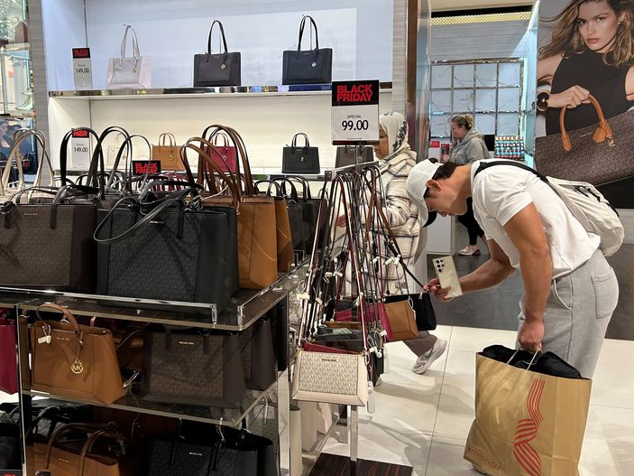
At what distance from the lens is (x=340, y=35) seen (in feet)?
15.9

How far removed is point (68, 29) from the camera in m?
5.29

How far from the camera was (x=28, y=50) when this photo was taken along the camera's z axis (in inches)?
206

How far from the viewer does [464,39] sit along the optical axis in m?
13.2

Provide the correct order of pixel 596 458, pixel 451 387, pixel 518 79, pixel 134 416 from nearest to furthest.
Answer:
pixel 134 416, pixel 596 458, pixel 451 387, pixel 518 79

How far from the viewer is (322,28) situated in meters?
4.90

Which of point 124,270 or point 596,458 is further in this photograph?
point 596,458

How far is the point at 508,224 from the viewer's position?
2282 mm

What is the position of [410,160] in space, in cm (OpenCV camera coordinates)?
(53, -44, 343)

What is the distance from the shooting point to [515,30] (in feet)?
42.0

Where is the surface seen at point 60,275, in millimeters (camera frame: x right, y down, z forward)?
(-804, 116, 1887)

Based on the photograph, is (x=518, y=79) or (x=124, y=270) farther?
(x=518, y=79)

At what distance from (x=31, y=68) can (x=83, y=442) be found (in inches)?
164

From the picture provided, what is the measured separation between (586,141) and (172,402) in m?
8.55

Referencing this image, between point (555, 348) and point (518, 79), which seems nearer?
point (555, 348)

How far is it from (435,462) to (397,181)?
1467 millimetres

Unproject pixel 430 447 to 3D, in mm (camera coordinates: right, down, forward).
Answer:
(550, 1014, 2954)

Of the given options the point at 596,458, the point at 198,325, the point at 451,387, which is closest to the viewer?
the point at 198,325

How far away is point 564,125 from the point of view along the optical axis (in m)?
8.97

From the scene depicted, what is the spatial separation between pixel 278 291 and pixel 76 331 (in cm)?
63

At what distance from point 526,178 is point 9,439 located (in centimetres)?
214

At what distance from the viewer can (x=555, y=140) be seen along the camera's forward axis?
9039 millimetres

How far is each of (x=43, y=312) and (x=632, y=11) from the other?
904cm
